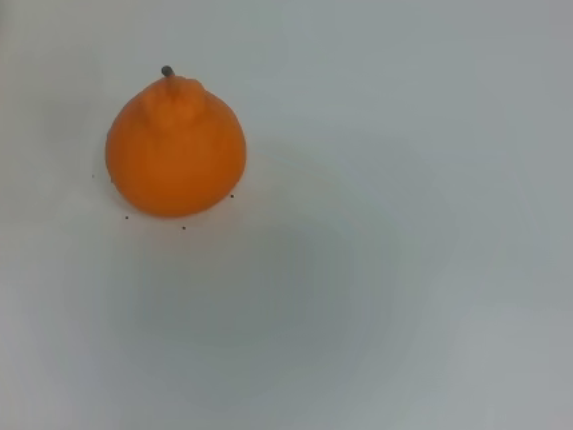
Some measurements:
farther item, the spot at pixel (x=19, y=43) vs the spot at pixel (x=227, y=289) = spot at pixel (x=19, y=43)
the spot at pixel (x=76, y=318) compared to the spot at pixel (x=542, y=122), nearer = spot at pixel (x=76, y=318)
